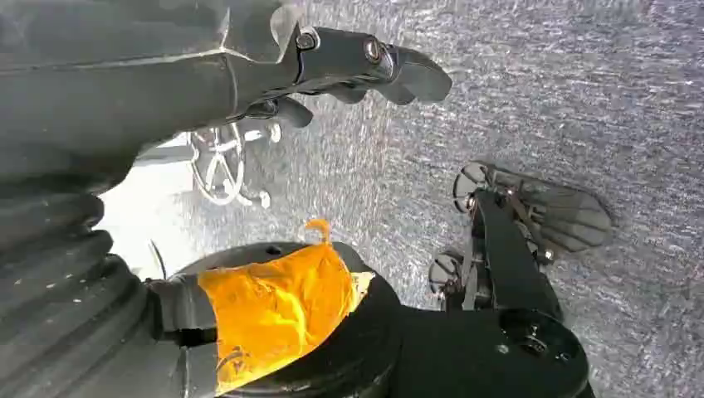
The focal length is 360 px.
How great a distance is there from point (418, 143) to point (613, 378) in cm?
47.9

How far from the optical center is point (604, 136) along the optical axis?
0.462 m

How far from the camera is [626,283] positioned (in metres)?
0.487

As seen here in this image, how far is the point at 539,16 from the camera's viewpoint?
48.2cm

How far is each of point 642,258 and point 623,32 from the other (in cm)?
29.0

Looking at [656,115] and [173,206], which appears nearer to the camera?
[656,115]

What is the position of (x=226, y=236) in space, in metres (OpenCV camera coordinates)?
(-0.438, 0.119, 1.180)

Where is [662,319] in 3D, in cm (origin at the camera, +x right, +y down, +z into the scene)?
(40.7, 15.9, 47.1)

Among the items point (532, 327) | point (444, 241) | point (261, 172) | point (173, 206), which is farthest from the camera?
point (173, 206)

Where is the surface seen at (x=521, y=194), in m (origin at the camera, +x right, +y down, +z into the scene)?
(0.246, -0.010, 0.534)

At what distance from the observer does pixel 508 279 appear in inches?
10.81

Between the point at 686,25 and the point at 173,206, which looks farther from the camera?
the point at 173,206

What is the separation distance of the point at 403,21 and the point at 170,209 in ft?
3.961

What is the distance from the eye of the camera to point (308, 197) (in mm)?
883

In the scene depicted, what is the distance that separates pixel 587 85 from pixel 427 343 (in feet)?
1.446

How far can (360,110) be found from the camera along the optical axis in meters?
0.724

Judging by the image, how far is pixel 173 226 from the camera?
143.1cm

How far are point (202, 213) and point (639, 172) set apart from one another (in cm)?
121.3

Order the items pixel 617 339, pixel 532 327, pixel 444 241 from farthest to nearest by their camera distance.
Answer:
pixel 444 241 > pixel 617 339 > pixel 532 327

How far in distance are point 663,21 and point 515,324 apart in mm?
418

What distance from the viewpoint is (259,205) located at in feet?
3.355

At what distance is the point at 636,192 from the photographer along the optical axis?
0.455 meters

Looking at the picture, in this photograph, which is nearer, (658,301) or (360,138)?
(658,301)
